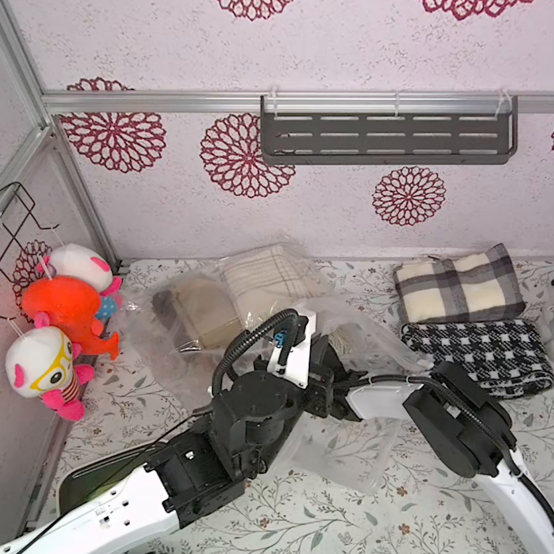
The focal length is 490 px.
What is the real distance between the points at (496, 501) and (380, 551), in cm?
25.6
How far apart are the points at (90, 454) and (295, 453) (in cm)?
47.8
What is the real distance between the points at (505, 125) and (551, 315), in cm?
38.8
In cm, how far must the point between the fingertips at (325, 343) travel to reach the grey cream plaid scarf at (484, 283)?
55.7
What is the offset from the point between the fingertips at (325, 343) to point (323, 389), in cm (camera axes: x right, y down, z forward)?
-0.2, 4.7, -10.2
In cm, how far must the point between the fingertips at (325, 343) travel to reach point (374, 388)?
12.6
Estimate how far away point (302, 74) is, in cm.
92.2
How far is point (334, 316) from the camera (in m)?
1.129
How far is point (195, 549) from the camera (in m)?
0.816
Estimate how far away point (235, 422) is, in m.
0.469
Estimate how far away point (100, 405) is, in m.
0.982
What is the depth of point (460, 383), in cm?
65.0
